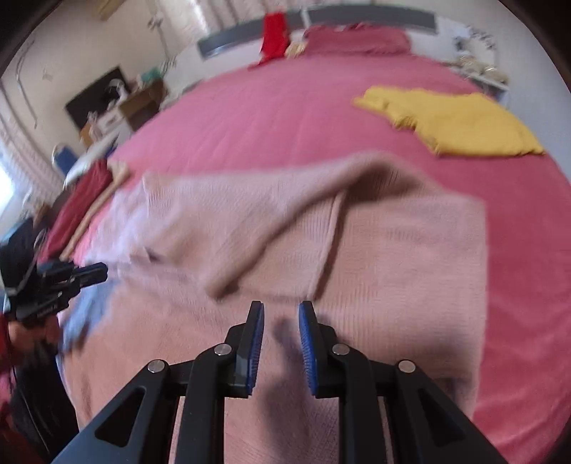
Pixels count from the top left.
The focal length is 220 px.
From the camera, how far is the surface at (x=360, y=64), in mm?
606 millimetres.
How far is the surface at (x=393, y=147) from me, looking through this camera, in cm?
24.7 centimetres.
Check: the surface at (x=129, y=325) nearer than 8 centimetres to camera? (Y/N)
N.
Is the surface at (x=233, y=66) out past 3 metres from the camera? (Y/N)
N.
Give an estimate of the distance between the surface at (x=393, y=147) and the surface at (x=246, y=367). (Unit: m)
0.297 metres.
